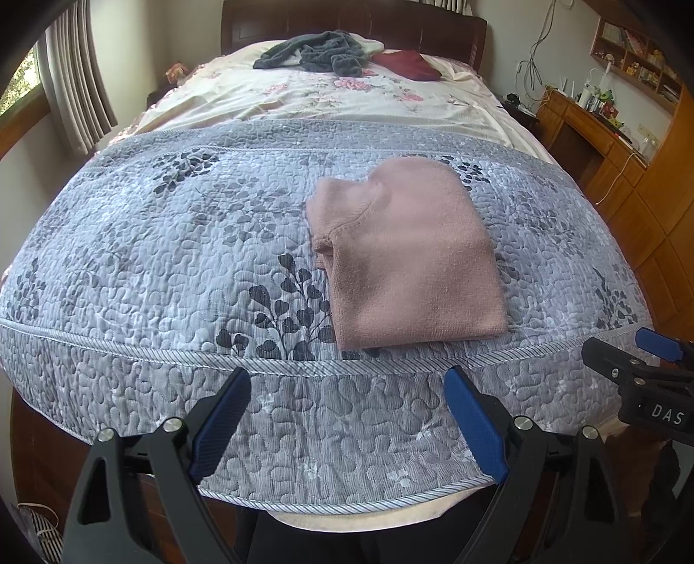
**Question:** How far is the grey quilt @ x=173, y=242 from me, looking through this camera in cm? Round it. Number only.
**Answer:** 34

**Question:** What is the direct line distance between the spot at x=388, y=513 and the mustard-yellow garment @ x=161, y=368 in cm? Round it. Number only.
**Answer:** Mustard-yellow garment not visible

**Question:** Depth reading at the pink garment @ x=412, y=256 in cm? Round it. Number only.
**Answer:** 30

**Question:** distance camera the cream floral sheet @ x=347, y=95
I need it in cm. Round it. Number only.
**Answer:** 77

